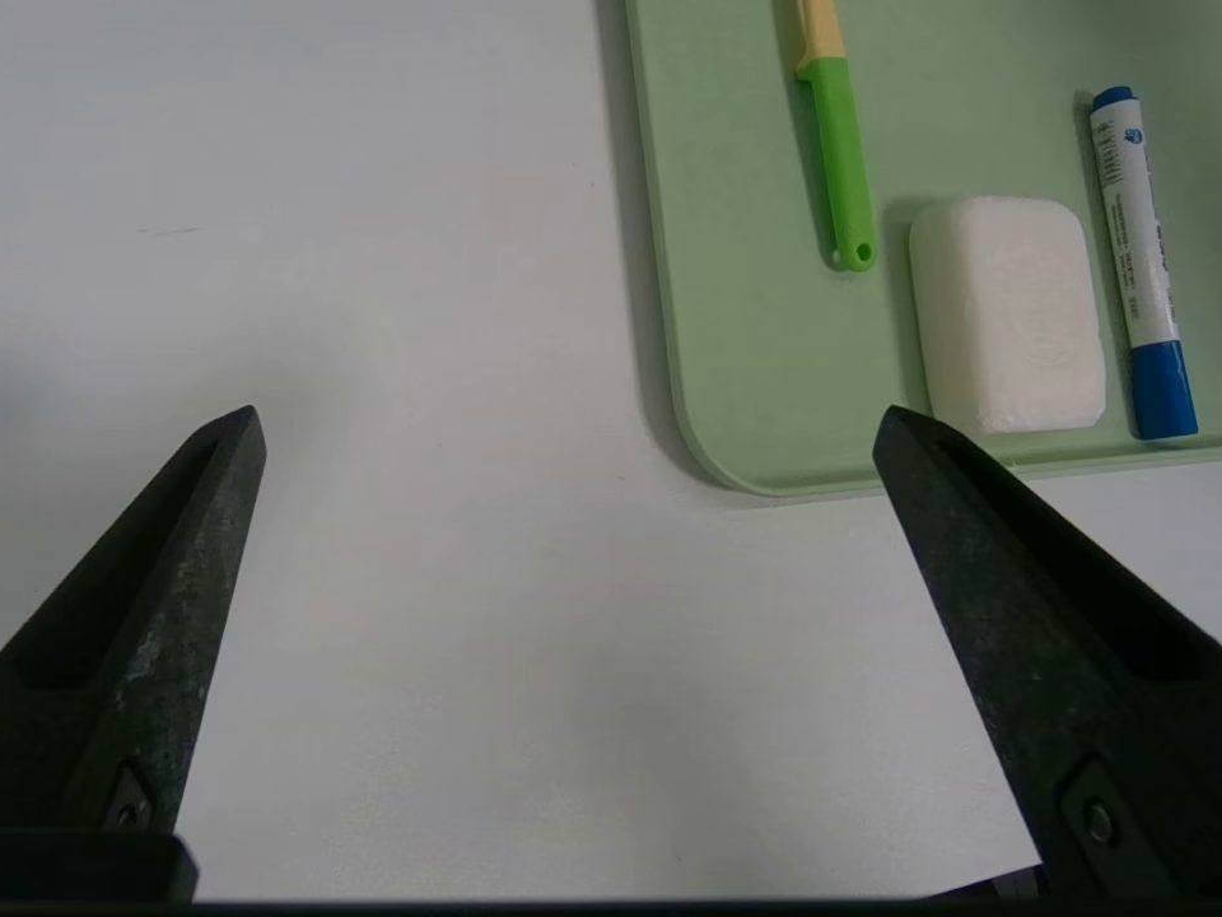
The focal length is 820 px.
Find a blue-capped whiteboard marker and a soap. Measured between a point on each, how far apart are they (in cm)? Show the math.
Blue-capped whiteboard marker: at (1161, 396), depth ≈ 32.2 cm
Soap: at (997, 246), depth ≈ 28.8 cm
Offset across the image ≈ 10.0 cm
Depth offset = 32.2 - 28.8 = 3.4 cm
Straight-line distance = sqrt(offset across the image^2 + depth offset^2) = sqrt(10.0^2 + 3.4^2) = 10.6 cm
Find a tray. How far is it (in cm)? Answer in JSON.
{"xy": [980, 71], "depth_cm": 33.0}
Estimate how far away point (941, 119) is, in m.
0.322
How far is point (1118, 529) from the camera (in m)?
0.326
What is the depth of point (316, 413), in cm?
24.4
